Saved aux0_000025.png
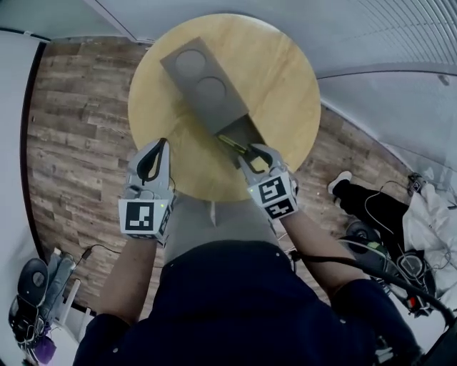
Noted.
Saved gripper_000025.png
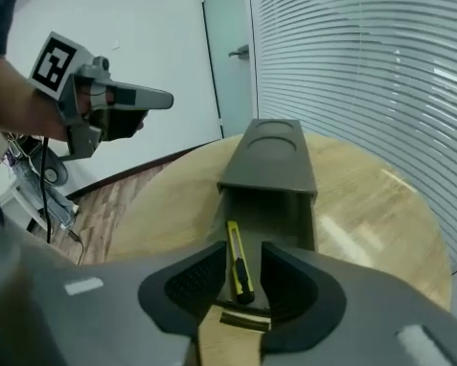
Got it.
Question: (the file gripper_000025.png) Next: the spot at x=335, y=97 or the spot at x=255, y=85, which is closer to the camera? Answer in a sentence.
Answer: Of the two, the spot at x=335, y=97 and the spot at x=255, y=85, the one nearest the camera is the spot at x=335, y=97.

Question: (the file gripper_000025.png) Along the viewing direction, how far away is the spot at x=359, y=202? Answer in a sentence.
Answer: The depth of the spot at x=359, y=202 is 19.6 cm.

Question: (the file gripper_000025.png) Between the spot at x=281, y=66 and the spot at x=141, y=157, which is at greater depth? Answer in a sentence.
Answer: Of the spot at x=281, y=66 and the spot at x=141, y=157, the camera is farther from the spot at x=141, y=157.

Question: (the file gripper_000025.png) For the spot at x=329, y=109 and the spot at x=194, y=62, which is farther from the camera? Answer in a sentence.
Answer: Of the two, the spot at x=329, y=109 and the spot at x=194, y=62, the farther is the spot at x=194, y=62.

